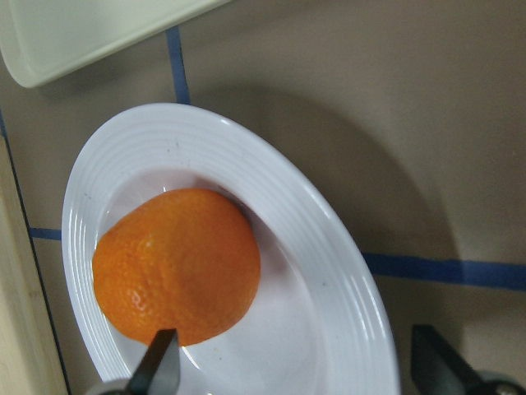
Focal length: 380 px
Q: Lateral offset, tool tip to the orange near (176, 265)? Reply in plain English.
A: The horizontal offset in the image from the tool tip to the orange near (176, 265) is 5 centimetres to the left.
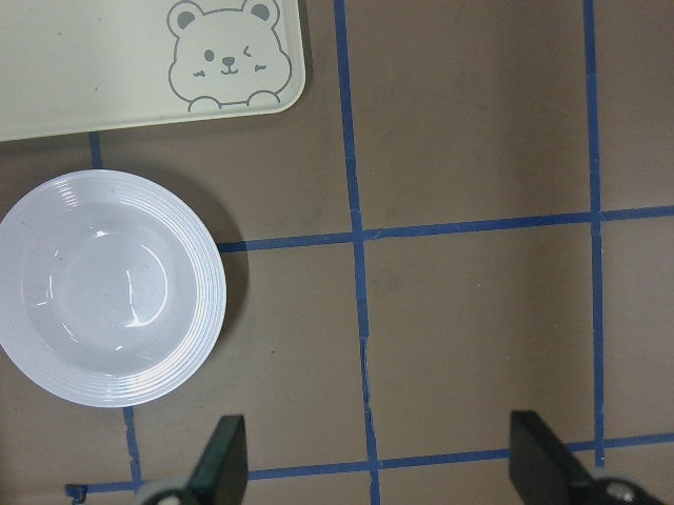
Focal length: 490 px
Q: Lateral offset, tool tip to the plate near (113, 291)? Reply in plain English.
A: The horizontal offset in the image from the tool tip to the plate near (113, 291) is 24 centimetres to the left.
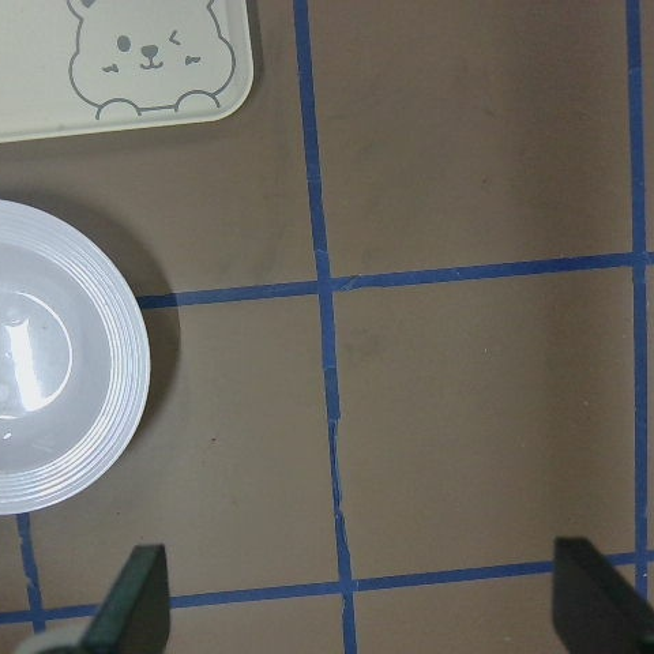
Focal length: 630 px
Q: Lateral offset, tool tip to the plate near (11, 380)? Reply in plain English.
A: The horizontal offset in the image from the tool tip to the plate near (11, 380) is 23 centimetres to the left.
